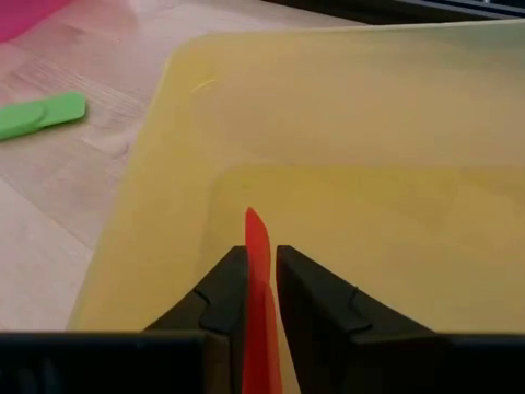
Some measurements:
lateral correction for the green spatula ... Left 5.7 inches.
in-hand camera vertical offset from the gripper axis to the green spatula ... Up 1.0 inches.
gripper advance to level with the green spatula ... 5.3 inches.
